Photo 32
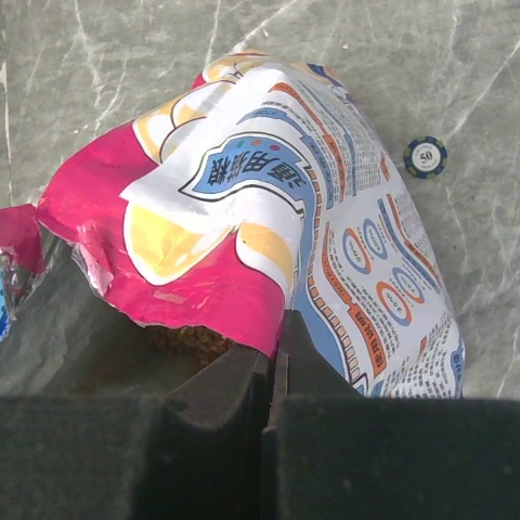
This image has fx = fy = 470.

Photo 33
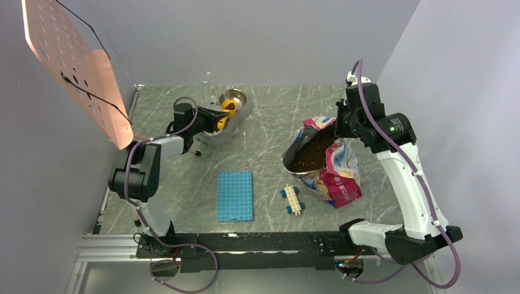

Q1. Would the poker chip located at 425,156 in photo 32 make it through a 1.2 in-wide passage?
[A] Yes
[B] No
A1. B

